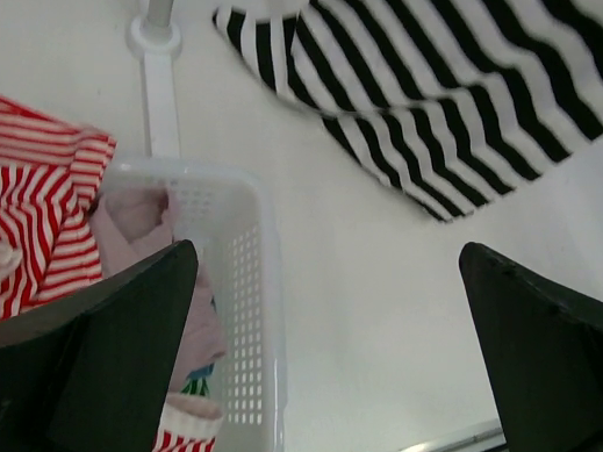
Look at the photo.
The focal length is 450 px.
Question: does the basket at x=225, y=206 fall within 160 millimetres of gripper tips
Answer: No

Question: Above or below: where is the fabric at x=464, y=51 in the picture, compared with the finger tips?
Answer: Above

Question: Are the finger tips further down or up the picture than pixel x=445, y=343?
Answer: Up

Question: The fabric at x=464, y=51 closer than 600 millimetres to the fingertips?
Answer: Yes

